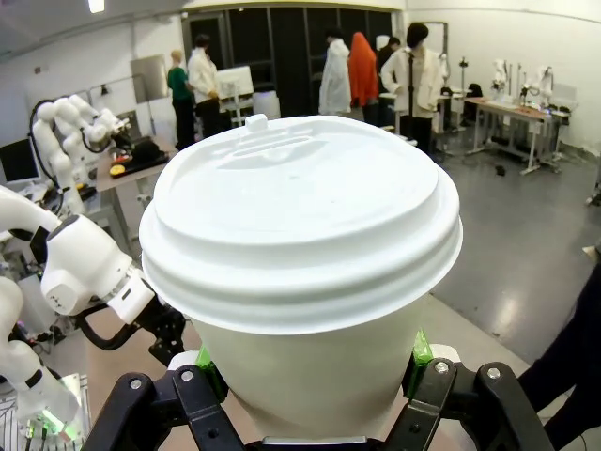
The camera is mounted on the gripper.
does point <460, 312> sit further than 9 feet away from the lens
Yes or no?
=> No
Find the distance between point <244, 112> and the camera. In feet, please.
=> 17 feet
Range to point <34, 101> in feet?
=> 14 feet
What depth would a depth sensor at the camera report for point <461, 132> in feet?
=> 17 feet
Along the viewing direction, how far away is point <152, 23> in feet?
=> 16 feet
